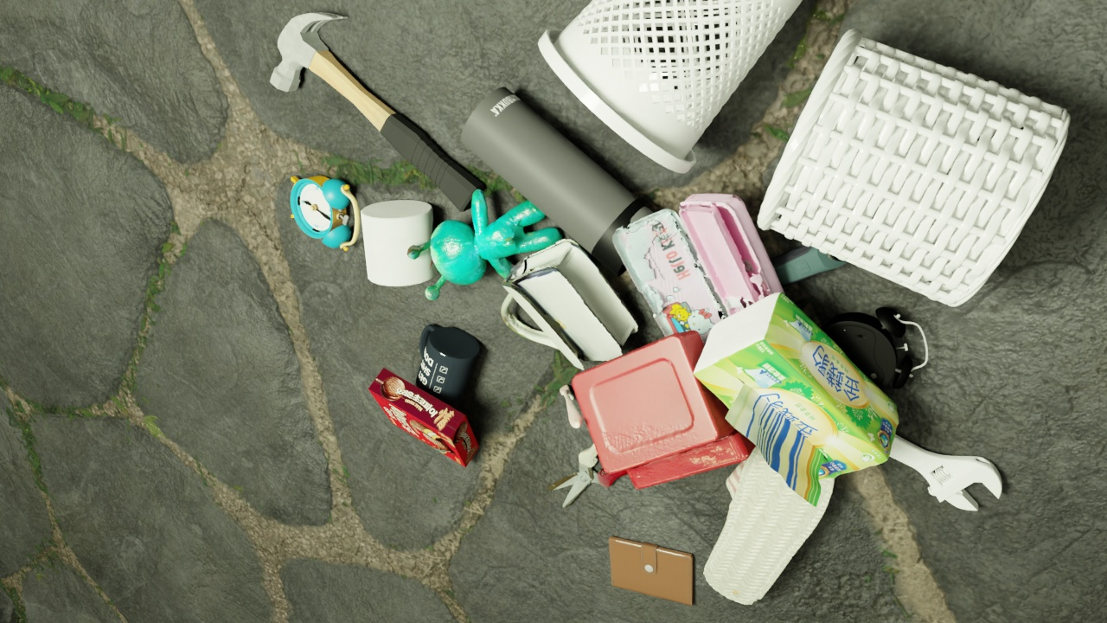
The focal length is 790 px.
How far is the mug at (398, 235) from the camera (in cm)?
105.0
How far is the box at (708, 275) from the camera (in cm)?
85.9
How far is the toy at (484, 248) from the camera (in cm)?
98.8
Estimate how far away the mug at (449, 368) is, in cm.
110.2
